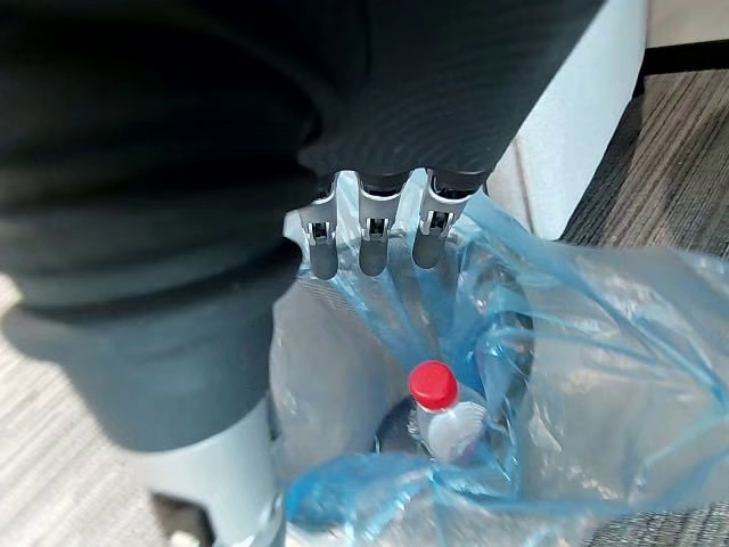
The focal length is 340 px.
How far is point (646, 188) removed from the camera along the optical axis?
47.0cm

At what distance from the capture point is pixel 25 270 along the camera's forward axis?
0.050 m

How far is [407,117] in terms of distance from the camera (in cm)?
6.3

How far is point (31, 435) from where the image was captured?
0.648 meters

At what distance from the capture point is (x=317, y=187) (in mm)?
67

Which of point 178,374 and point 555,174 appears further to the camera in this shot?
point 555,174

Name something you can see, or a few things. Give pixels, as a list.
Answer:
- blue bag (592,343)

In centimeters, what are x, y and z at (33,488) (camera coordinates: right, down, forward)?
(-55.7, 35.0, 58.2)

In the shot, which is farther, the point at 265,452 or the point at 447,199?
the point at 447,199

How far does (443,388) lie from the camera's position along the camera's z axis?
0.779ft

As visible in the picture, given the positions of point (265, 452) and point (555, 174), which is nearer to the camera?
point (265, 452)

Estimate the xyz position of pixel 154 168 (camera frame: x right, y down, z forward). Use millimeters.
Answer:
(-25, -15, 43)

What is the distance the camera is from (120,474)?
1.770 feet

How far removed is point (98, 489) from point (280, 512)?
2.076 feet

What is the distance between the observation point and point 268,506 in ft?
0.306

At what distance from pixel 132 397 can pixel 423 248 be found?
0.439ft

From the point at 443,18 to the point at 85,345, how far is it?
72 millimetres
